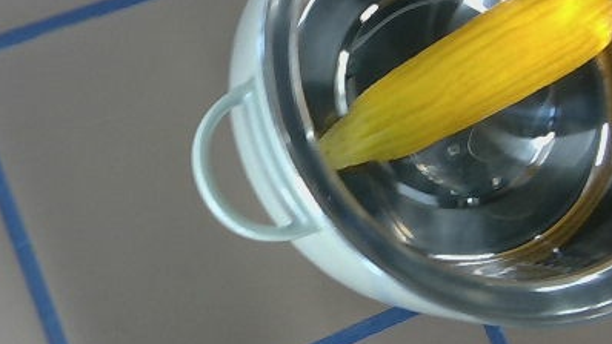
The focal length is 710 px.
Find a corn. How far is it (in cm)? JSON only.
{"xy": [542, 33], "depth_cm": 35.4}
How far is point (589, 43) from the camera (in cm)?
36.0
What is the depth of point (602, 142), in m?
0.382
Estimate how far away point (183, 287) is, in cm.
40.5
